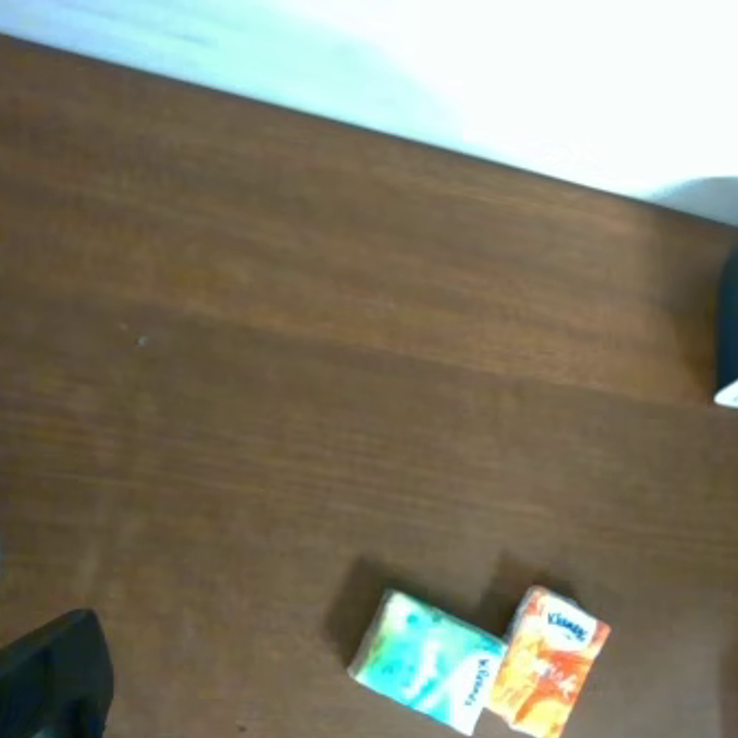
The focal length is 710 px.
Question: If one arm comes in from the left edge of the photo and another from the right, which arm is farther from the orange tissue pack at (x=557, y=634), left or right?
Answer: left

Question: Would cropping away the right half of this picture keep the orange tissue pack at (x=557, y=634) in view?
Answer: no

